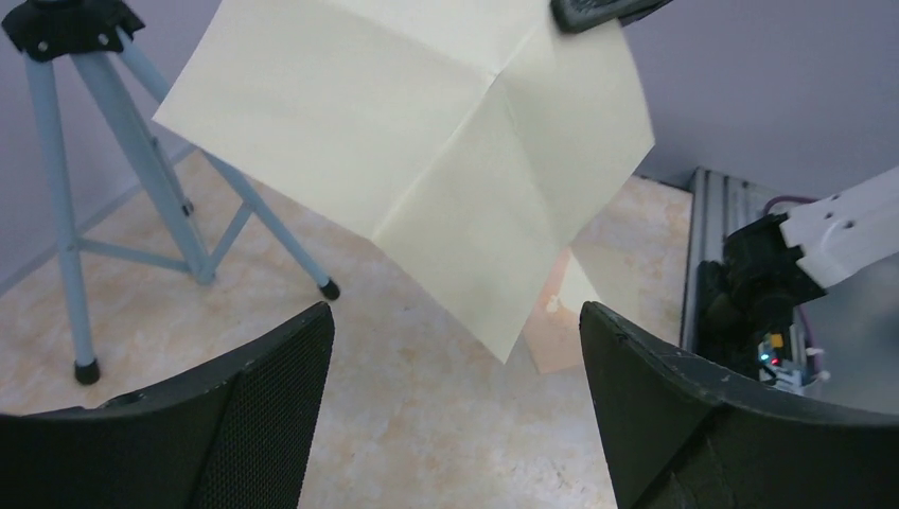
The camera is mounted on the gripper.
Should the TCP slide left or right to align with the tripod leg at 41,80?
left

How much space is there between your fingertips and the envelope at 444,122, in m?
0.064 metres

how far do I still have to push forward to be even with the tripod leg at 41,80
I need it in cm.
19.2 centimetres

